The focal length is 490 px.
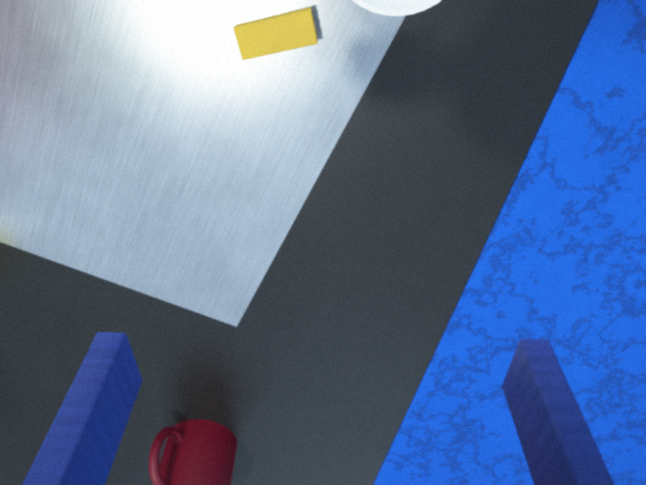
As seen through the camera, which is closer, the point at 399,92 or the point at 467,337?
the point at 399,92

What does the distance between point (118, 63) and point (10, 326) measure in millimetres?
298

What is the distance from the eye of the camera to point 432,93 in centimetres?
36.4

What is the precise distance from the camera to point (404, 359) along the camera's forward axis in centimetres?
51.2

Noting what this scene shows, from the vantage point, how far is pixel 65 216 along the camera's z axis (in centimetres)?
41.7

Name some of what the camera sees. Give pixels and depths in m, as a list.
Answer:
- block (275,33): 0.326 m
- mug (193,454): 0.524 m

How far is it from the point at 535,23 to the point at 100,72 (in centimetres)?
30.8

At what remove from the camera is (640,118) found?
1120 millimetres

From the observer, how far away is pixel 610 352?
1517 millimetres

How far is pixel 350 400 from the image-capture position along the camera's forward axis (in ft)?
1.788

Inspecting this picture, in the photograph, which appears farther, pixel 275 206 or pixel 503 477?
pixel 503 477

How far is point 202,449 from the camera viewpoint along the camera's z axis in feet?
1.742

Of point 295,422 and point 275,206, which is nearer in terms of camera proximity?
point 275,206

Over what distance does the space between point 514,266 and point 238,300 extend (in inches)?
41.80

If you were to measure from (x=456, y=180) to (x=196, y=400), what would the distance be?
0.365 metres

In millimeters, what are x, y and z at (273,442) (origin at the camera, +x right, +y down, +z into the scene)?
(-59, 237, 584)

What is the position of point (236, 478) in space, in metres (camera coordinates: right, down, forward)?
(-0.110, 0.299, 0.623)

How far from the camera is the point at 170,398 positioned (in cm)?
54.2
